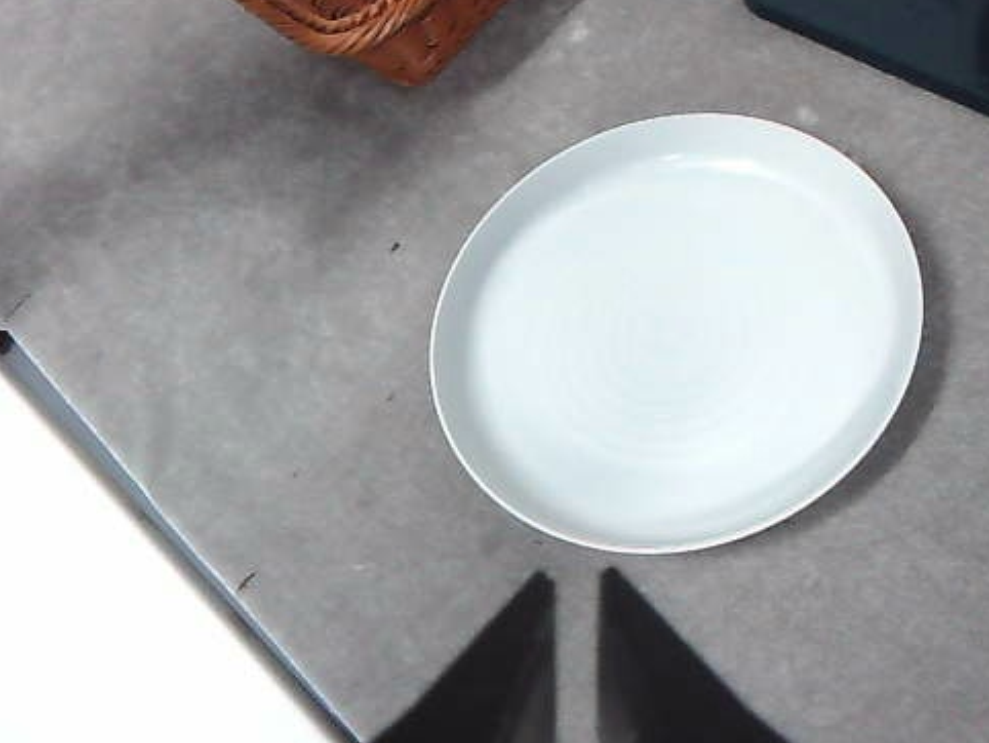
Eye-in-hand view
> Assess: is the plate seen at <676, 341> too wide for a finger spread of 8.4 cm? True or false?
true
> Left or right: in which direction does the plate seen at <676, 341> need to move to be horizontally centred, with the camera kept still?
left
